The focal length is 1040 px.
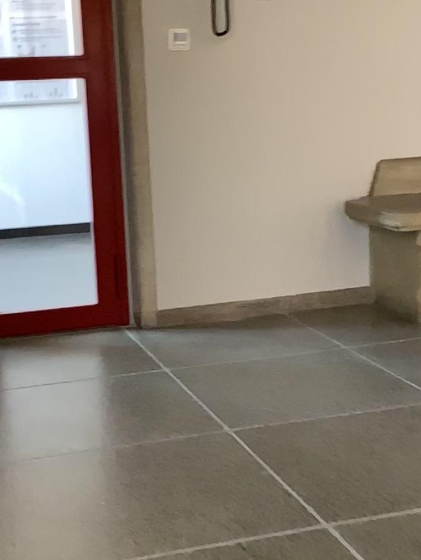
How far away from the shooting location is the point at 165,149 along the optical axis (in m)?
4.17

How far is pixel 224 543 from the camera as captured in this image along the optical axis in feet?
7.38

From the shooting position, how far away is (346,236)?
4491 millimetres

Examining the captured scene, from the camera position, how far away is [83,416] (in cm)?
312

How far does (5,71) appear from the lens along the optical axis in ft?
13.4

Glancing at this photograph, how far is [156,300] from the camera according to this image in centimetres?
424

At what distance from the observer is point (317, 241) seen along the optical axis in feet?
14.6

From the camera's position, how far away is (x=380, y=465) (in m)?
2.67

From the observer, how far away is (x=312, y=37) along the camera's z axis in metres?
4.27

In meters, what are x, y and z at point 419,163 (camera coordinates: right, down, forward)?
(0.90, -0.50, 4.49)

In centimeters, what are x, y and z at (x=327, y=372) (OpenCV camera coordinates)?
(39, 31, 348)

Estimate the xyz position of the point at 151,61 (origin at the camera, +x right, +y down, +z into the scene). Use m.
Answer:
(-0.23, -0.87, 4.09)
